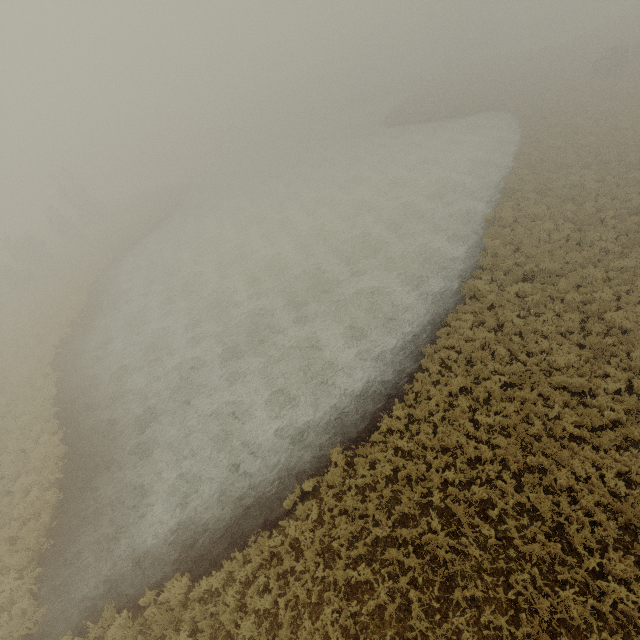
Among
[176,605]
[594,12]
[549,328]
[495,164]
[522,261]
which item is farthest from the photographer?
[594,12]

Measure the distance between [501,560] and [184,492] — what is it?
35.9 feet

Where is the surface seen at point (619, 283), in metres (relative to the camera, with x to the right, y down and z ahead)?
(13.21, -1.61, 14.12)

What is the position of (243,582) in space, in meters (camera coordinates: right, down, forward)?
(-2.31, 7.93, 9.67)

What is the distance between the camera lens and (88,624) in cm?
997

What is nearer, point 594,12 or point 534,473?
point 534,473

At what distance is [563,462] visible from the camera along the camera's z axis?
9.62m

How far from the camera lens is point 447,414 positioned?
11.4 metres

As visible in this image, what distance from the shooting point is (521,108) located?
34719 millimetres

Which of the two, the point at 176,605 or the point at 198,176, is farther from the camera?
the point at 198,176

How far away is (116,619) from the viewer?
30.3 feet

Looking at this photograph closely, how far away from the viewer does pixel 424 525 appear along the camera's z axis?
9336 millimetres

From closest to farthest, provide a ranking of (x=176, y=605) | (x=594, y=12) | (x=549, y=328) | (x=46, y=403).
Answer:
(x=176, y=605)
(x=549, y=328)
(x=46, y=403)
(x=594, y=12)

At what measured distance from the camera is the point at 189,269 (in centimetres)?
2855

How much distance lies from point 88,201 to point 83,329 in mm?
30832

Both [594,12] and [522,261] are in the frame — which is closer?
[522,261]
